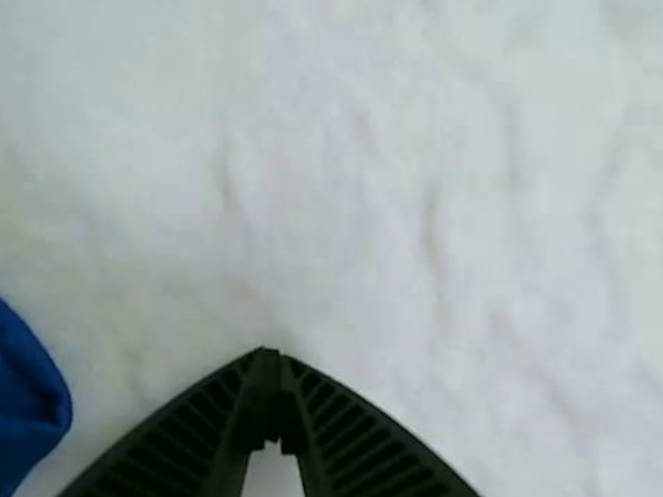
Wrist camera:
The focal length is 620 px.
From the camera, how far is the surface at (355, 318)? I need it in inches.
The camera is 4.8 inches from the surface at (355, 318).
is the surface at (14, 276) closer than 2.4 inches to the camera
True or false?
false
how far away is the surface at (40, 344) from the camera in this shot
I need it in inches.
About 4.6 inches.
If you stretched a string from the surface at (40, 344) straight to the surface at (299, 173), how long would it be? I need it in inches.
That's roughly 2.3 inches.
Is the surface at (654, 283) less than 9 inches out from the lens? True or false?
true
